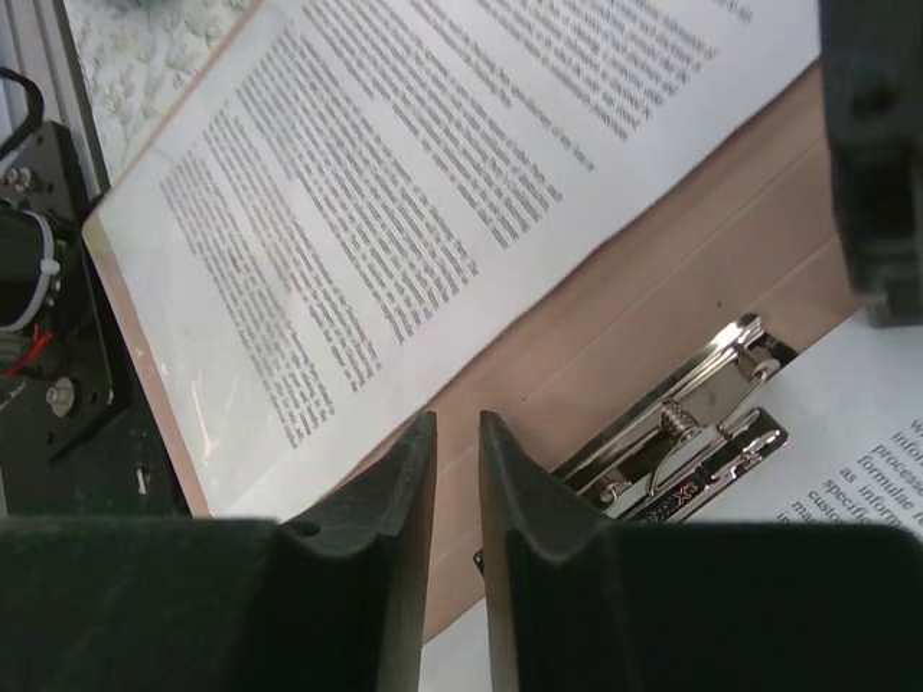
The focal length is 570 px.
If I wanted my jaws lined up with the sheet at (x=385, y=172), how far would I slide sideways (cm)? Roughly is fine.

3 cm left.

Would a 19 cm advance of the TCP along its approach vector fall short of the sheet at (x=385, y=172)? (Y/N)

N.

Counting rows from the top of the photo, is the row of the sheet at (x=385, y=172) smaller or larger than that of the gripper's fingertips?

Smaller.

